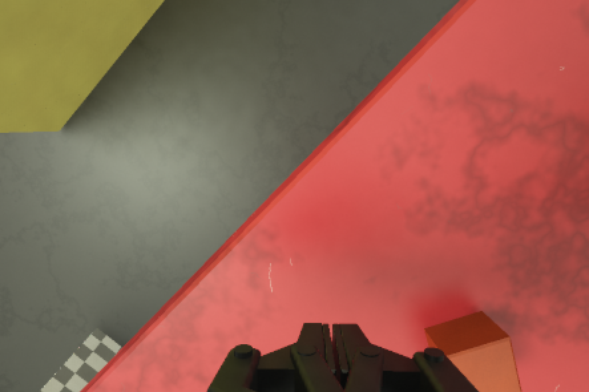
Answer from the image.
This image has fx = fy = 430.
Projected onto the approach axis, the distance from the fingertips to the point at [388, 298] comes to 7.4 cm.
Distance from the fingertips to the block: 8.5 cm.
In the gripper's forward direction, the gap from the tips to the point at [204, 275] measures 7.1 cm.
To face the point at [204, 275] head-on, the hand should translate 5.2 cm left and 0.2 cm up.
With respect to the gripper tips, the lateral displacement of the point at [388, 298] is 3.3 cm right.
